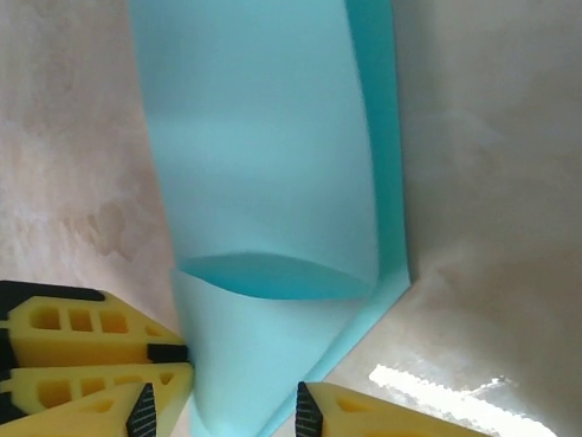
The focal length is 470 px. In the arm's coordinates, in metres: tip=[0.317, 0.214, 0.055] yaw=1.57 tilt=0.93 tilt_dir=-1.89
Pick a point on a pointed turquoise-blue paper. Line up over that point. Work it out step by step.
Pointed turquoise-blue paper: pixel (264, 40)
Spot straight below the gripper: (355, 346)
Error right in the image ≈ -0.034 m
Error up in the image ≈ 0.079 m
Image right, in the arm's axes = (cos(yaw), sin(yaw)) = (cos(1.57), sin(1.57)) = (0.001, 1.000)
Image up, in the arm's axes = (-sin(yaw), cos(yaw)) = (-1.000, 0.001)
Move = error right × image right + error up × image up = -0.034 × (0.001, 1.000) + 0.079 × (-1.000, 0.001) = (-0.079, -0.034) m
New position = tip + move = (0.317, 0.214) + (-0.079, -0.034) = (0.238, 0.180) m
Distance to move = √((-0.079)² + (-0.034)²) = 0.086 m
Lined up before moving (within 0.02 m)? 0.086 ≥ 0.02, so no
